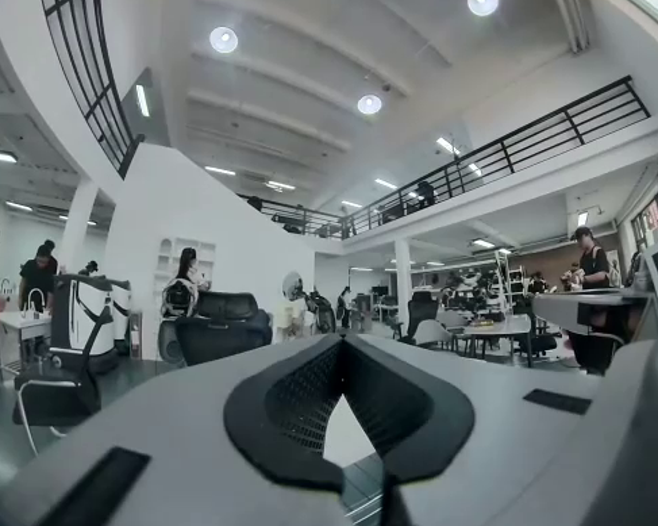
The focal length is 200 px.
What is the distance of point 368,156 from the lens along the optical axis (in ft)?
19.829

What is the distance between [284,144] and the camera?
250.11 inches

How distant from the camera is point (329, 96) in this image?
14.526 ft

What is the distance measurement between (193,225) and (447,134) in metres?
6.735

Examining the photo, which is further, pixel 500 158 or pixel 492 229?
pixel 492 229

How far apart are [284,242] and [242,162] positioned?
5203 millimetres

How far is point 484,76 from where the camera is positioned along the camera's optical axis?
2.582 meters

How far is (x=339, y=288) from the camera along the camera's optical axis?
778.3cm

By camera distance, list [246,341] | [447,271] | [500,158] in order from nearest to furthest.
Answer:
1. [246,341]
2. [500,158]
3. [447,271]

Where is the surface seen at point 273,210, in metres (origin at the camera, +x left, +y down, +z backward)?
(1.781, -1.646, -6.269)

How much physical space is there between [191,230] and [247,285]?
146.2 cm

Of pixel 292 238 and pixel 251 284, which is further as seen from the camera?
pixel 292 238

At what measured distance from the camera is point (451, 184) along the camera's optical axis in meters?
3.879

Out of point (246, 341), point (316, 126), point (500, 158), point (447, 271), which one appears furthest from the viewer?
point (316, 126)

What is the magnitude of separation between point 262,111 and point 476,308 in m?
7.366

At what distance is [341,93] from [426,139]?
275.3 cm

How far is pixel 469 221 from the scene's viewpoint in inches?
133.95

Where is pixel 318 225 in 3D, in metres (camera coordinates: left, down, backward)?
(0.382, -1.300, -6.977)

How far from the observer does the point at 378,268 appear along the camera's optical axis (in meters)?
8.685

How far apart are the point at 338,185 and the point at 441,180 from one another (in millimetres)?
4250

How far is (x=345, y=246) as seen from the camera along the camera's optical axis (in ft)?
22.400

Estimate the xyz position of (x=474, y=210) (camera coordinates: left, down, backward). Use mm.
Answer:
(-2655, -894, -3117)

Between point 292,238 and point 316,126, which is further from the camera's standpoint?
point 316,126
